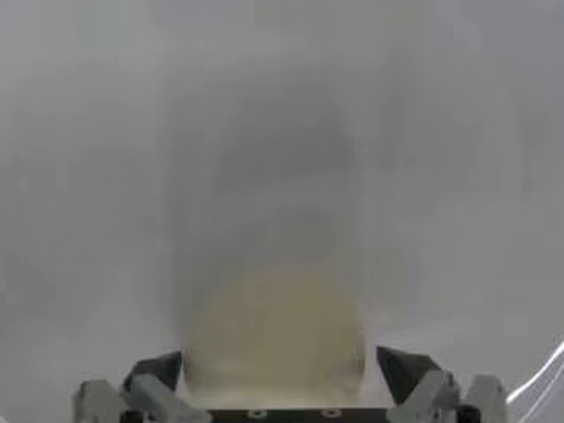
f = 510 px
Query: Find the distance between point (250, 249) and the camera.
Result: approximately 23.3 cm
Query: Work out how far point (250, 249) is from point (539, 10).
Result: approximately 17.1 cm
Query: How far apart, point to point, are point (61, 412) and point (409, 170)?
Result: approximately 19.4 cm
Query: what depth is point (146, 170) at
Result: approximately 22.2 cm
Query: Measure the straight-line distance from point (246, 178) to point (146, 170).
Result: approximately 4.4 cm
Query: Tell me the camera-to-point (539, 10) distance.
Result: approximately 24.4 cm
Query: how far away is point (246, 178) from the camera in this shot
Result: approximately 23.2 cm
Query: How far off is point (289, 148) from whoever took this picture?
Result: approximately 23.6 cm
